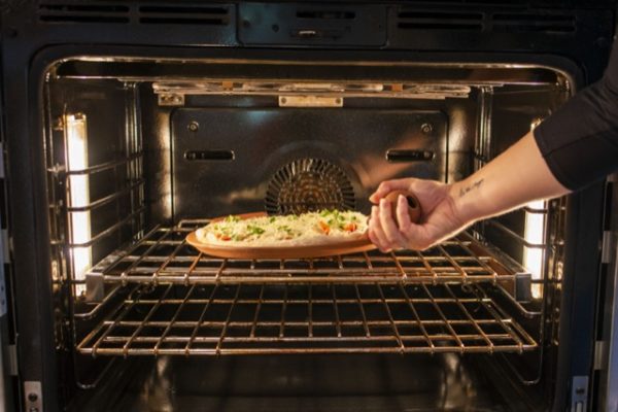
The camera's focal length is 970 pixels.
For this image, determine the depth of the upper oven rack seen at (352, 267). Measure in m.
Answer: 1.408m
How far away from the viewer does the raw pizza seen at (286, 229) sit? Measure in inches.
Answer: 54.9in
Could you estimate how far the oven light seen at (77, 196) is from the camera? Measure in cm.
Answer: 127.6cm
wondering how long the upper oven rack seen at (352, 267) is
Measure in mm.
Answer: 597mm
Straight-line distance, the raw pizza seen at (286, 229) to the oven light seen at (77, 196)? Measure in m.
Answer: 0.301m
